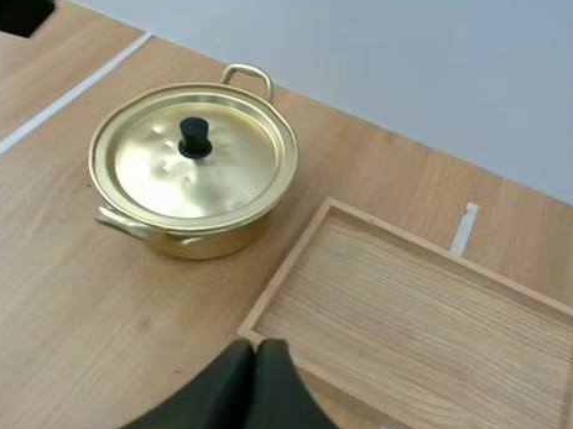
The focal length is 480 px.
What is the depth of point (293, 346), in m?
0.374
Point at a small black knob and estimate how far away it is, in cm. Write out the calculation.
Location: (194, 145)
Edge pixels: (194, 118), (194, 157)
Apparent size = 157 - 118 = 39 px
Actual size ≈ 3.1 cm
Depth = focal length · actual size / apparent size = 480 · 3.1 / 39 = 38.2 cm
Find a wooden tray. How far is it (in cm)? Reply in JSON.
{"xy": [470, 362], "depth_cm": 38.1}
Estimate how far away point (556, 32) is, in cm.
39.4
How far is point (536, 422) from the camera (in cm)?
35.8
